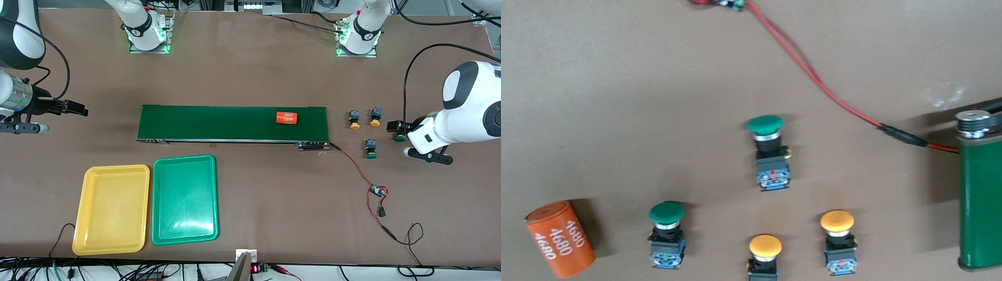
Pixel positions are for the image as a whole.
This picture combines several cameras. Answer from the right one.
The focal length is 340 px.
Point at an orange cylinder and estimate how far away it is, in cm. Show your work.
Position in the image: (560, 239)
Opposite edges: (543, 205), (580, 272)
Size in pixels = √((580 - 543)² + (272 - 205)²) = 77 px
True size ≈ 8.9 cm
Depth = focal length · true size / size in pixels = 340 · 8.9 / 77 = 39.3 cm
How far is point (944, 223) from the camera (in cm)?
43.2
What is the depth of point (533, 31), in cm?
33.0
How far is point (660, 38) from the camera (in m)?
0.34
